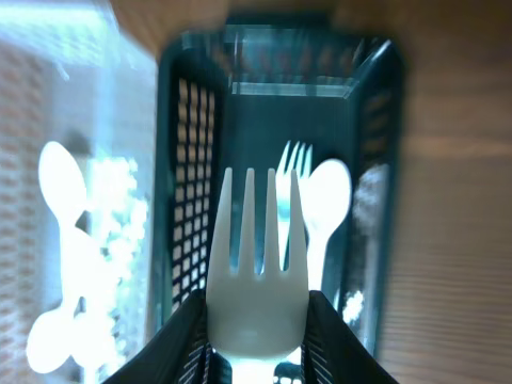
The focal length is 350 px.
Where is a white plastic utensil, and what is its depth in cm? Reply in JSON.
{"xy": [258, 303], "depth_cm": 8.9}
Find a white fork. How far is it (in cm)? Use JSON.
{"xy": [301, 160], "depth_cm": 25.6}
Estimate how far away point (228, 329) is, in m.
0.090
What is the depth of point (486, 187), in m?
0.242
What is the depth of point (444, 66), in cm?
23.9
